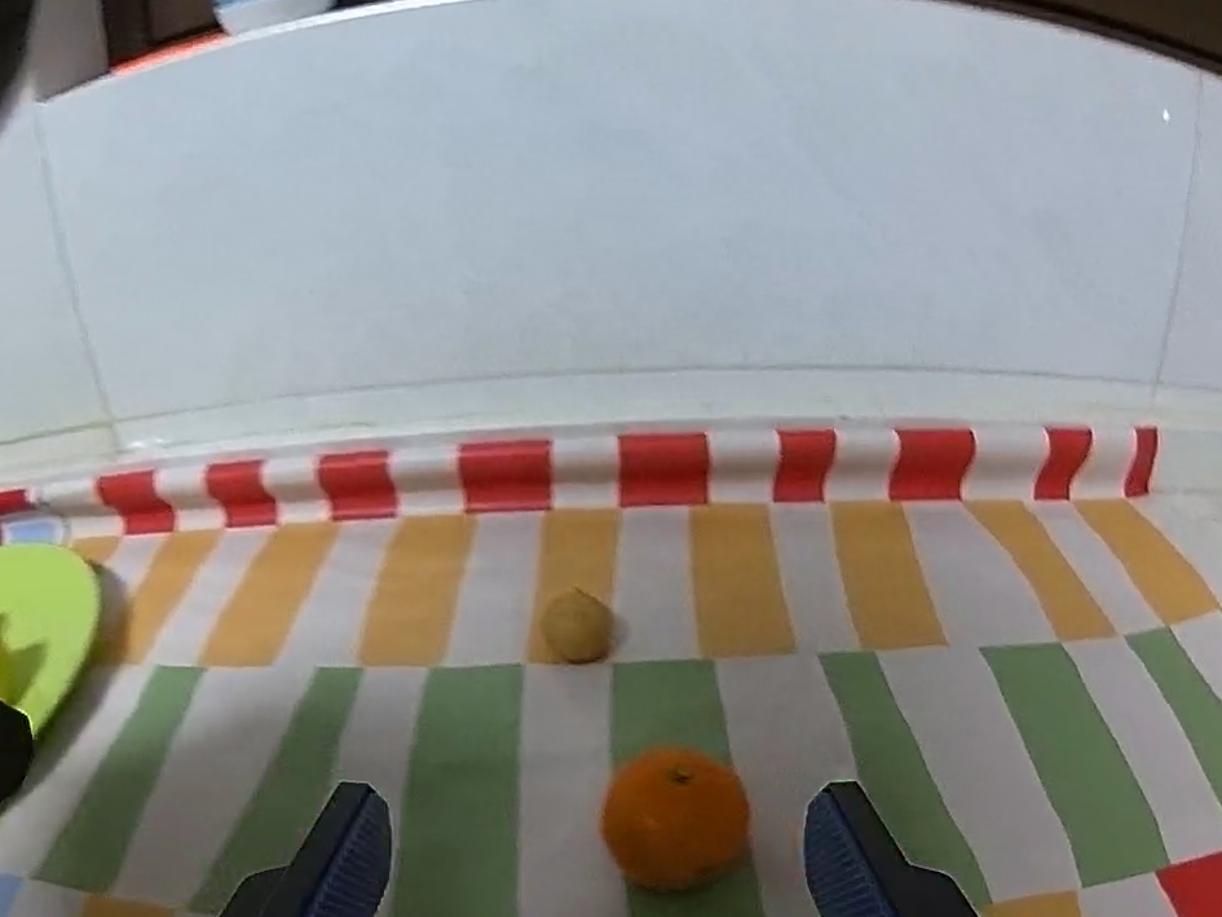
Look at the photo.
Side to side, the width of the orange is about 4.3 centimetres.
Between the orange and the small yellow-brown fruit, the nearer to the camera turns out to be the orange.
